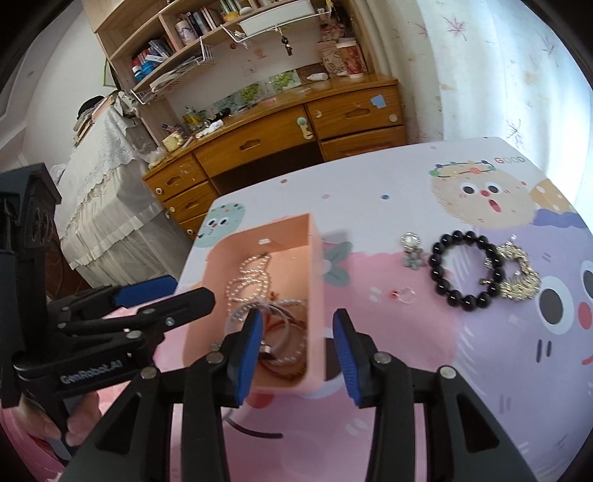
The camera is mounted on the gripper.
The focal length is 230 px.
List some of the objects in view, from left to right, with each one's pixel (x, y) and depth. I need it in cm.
1. white bangle: [238, 316], 23.7 cm
2. pearl necklace: [253, 270], 28.0 cm
3. pink plastic box: [294, 244], 28.0 cm
4. wooden desk: [345, 117], 68.4 cm
5. silver pearl earring: [413, 258], 20.8 cm
6. black bead bracelet: [469, 303], 15.5 cm

